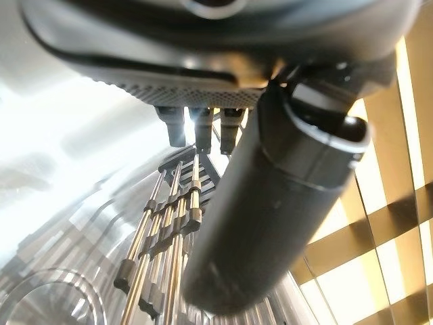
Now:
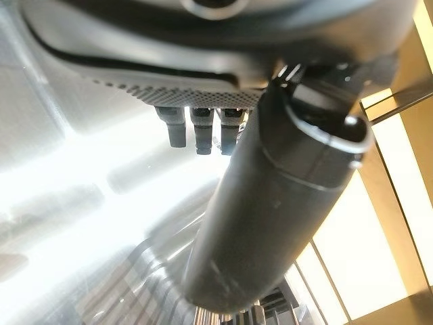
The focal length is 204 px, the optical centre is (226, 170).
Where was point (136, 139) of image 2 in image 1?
hidden
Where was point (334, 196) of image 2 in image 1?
on the gripper
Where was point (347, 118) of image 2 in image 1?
on the gripper
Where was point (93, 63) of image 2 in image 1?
on the gripper
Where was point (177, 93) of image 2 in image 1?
on the gripper
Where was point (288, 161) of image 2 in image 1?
on the gripper
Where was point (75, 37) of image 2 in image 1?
on the gripper
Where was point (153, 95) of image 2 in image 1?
on the gripper
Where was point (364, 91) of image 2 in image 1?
on the gripper
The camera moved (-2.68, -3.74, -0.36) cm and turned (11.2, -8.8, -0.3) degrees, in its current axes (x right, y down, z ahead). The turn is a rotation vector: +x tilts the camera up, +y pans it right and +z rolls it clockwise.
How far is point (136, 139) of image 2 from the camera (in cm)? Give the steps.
Same point in image 1: hidden, so can't triangulate
Depth ~ 34.4 cm
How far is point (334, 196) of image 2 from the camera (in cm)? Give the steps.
Same point in image 1: it moves with the camera, so can't triangulate
Depth ~ 5.3 cm
